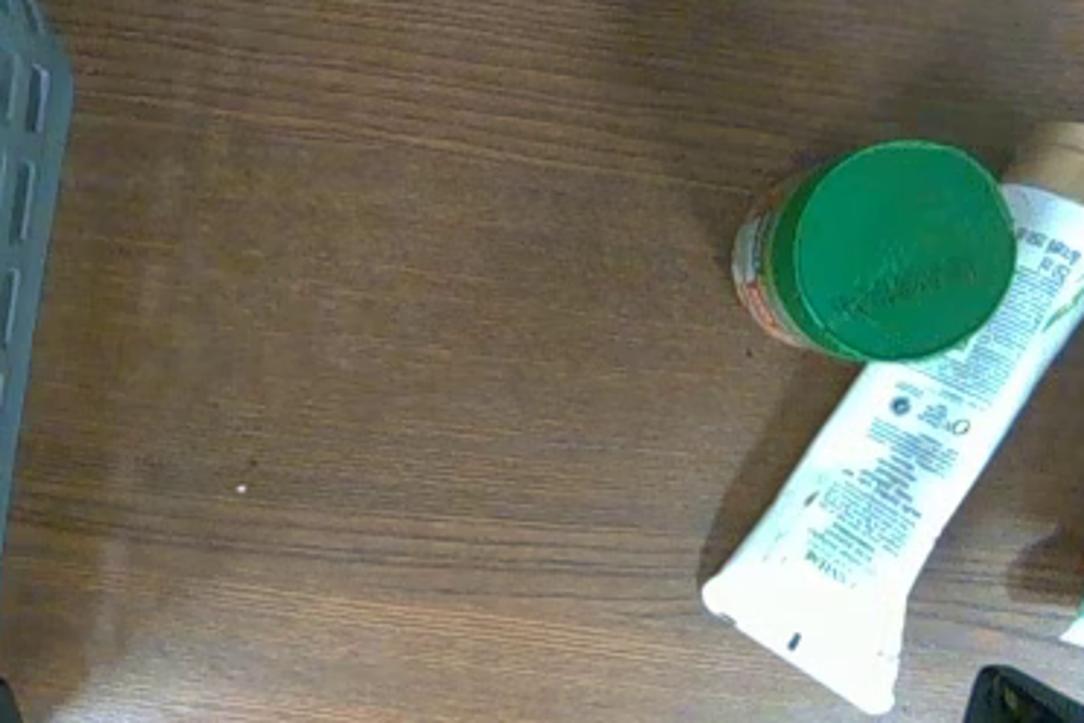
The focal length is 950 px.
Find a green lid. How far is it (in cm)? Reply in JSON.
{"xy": [896, 243], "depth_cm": 27.7}
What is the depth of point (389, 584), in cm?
37.6
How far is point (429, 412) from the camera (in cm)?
36.9
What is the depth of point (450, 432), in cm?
37.0
